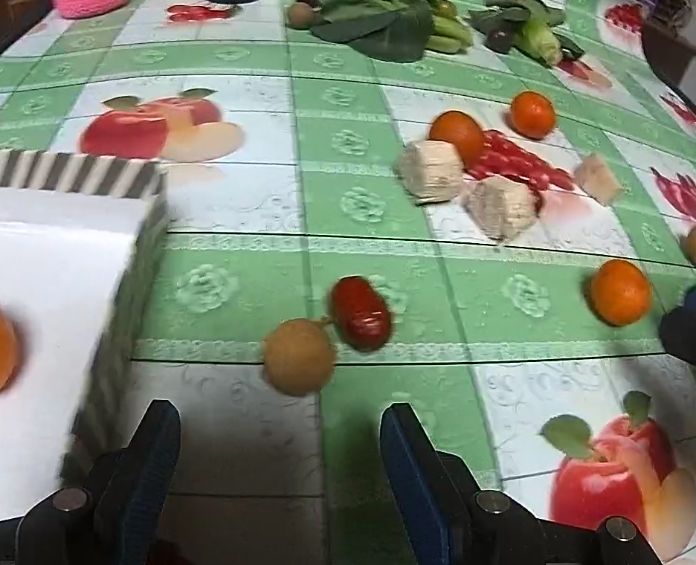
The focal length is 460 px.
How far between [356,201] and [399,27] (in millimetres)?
193

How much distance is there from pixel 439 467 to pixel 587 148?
0.960 feet

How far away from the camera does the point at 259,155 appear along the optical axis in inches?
8.59

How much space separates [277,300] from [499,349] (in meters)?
0.088

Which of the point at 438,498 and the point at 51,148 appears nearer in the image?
the point at 438,498

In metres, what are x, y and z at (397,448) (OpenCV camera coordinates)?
(0.013, 0.039, 0.104)

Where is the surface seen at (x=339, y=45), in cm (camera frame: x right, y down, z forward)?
(-0.1, -18.0, 31.7)

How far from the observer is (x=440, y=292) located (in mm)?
184

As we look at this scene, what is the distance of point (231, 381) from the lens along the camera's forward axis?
5.65 inches

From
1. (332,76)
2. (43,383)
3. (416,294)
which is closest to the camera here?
(43,383)

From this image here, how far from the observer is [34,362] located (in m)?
0.125

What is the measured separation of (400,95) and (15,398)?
26.9 centimetres

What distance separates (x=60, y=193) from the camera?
0.159 m

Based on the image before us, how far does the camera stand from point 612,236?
235 millimetres

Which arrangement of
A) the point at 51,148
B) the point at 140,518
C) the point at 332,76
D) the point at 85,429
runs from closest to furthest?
the point at 140,518 < the point at 85,429 < the point at 51,148 < the point at 332,76

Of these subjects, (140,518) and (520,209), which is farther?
(520,209)

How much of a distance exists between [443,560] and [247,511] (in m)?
0.070

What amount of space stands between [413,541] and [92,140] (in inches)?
9.23

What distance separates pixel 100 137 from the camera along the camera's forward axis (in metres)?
0.211

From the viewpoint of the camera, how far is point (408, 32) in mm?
314

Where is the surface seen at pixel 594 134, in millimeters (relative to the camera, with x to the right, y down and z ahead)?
(199, -117, 314)

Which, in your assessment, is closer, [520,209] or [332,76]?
[520,209]

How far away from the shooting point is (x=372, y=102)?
268mm
